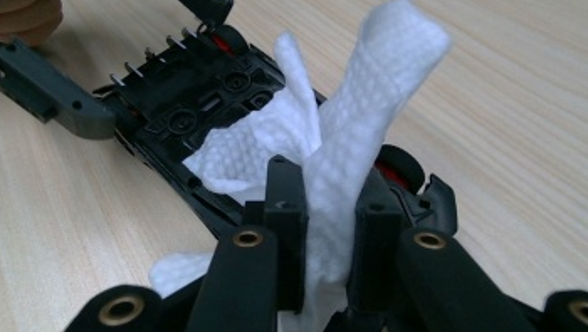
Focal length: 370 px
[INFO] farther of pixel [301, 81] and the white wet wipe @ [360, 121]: Pixel [301, 81].
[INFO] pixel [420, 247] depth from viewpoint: 6.9 cm.
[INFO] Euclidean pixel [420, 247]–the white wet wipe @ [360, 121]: 3.6 cm.
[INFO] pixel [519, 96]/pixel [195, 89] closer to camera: Pixel [195, 89].
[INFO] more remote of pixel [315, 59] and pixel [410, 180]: Pixel [315, 59].
